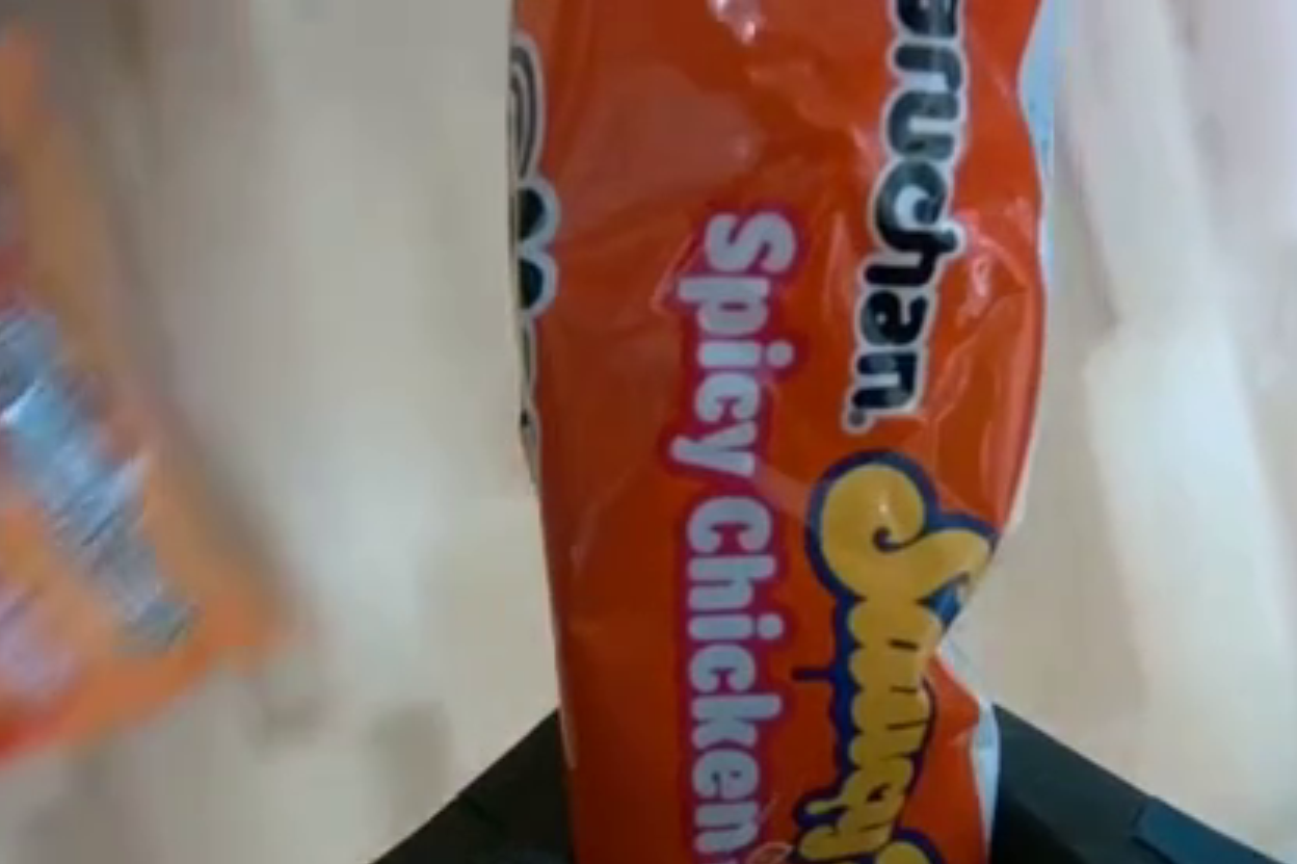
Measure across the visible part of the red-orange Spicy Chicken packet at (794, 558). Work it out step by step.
Actual size ~ 2.8 cm
Endpoints: (547, 558), (989, 558)
Size in the image = 989 - 547 = 442 px
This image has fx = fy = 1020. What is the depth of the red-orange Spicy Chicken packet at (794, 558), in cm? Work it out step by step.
Depth = focal length * actual size / size in the image = 1020 * 2.8 / 442 = 6.5 cm
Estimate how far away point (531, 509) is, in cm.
25.1
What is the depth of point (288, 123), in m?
0.238
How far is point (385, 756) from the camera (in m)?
0.249
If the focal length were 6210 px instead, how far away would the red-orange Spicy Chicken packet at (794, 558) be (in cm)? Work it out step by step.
Depth = focal length * actual size / size in the image = 6210 * 2.8 / 442 = 39.3 cm
